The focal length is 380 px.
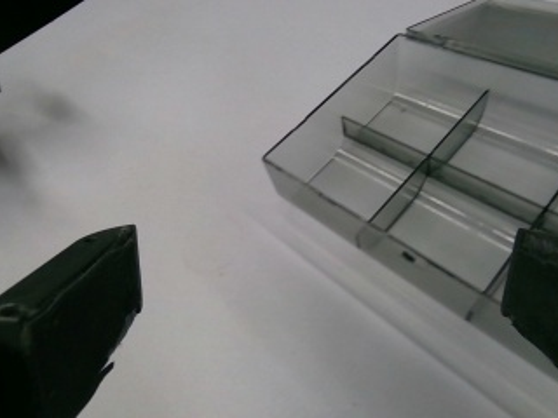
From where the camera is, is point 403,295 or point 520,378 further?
point 403,295

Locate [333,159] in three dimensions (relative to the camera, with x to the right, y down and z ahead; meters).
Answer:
(0.035, -0.032, 0.244)

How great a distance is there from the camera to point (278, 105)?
0.289 m

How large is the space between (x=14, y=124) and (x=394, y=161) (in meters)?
0.376

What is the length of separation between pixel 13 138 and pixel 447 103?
38.9cm

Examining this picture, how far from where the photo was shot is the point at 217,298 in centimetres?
21.3

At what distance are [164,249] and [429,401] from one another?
169 millimetres

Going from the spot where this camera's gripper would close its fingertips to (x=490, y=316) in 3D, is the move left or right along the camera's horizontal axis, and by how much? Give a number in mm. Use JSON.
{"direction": "right", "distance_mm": 72}

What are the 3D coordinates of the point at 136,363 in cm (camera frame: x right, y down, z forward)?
(-7.6, 8.3, 20.4)

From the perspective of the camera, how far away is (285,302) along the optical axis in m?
0.200

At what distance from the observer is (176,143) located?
11.71 inches

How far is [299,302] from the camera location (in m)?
0.198

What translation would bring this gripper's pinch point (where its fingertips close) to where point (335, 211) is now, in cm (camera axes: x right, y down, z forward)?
(1.7, -0.5, 6.9)

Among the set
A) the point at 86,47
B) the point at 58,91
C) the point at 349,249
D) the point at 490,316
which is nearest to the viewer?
the point at 490,316

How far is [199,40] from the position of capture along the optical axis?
376 mm

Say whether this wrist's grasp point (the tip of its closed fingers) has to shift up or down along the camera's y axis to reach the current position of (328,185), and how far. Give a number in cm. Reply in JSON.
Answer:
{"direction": "up", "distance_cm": 2.1}

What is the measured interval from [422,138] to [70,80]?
1.205 feet

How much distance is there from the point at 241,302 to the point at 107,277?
141mm

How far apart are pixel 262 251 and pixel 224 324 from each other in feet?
0.151

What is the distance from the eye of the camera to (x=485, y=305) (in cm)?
13.9

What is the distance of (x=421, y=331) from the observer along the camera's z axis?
0.571ft

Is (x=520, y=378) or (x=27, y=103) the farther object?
(x=27, y=103)

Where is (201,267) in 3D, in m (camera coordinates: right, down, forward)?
(-0.046, 0.035, 0.227)

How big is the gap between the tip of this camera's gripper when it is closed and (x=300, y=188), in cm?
8.2

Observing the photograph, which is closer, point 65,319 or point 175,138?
point 65,319

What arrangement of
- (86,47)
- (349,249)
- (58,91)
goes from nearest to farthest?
(349,249), (58,91), (86,47)

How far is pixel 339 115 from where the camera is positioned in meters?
0.227
